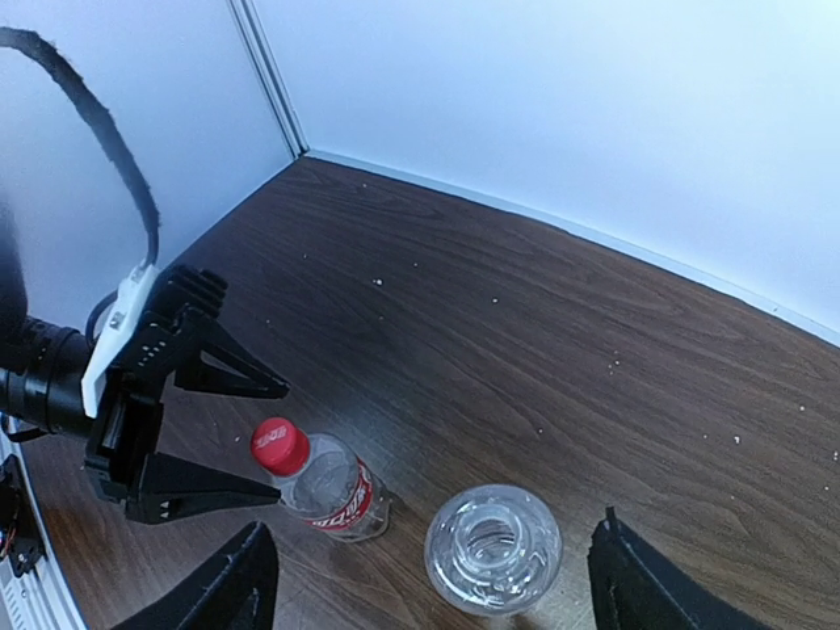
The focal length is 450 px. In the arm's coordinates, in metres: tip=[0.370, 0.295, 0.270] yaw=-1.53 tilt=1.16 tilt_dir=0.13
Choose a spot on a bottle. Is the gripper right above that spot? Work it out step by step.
Bottle: pixel (328, 486)
Where the gripper would land: (481, 595)
Gap right in the picture ≈ -0.092 m
Gap up in the picture ≈ 0.070 m
Picture right, in the arm's axes = (cos(yaw), sin(yaw)) = (cos(-1.53), sin(-1.53)) = (0.041, -0.999)
Picture up, in the arm's axes = (-sin(yaw), cos(yaw)) = (0.999, 0.041)
Move = gap right × picture right + gap up × picture up = -0.092 × (0.041, -0.999) + 0.070 × (0.999, 0.041) = (0.066, 0.095) m
New position = tip + move = (0.370, 0.295) + (0.066, 0.095) = (0.436, 0.390) m
Distance to move = √(0.066² + 0.095²) = 0.116 m
Lined up (within 0.02 m)? 0.116 ≥ 0.02, so no
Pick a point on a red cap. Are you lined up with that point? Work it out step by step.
Red cap: pixel (278, 442)
Where the gripper would land: (481, 595)
Gap right in the picture ≈ -0.102 m
Gap up in the picture ≈ 0.077 m
Picture right, in the arm's axes = (cos(yaw), sin(yaw)) = (cos(-1.53), sin(-1.53)) = (0.041, -0.999)
Picture up, in the arm's axes = (-sin(yaw), cos(yaw)) = (0.999, 0.041)
Move = gap right × picture right + gap up × picture up = -0.102 × (0.041, -0.999) + 0.077 × (0.999, 0.041) = (0.073, 0.105) m
New position = tip + move = (0.370, 0.295) + (0.073, 0.105) = (0.443, 0.400) m
Distance to move = √(0.073² + 0.105²) = 0.128 m
Lined up (within 0.02 m)? 0.128 ≥ 0.02, so no
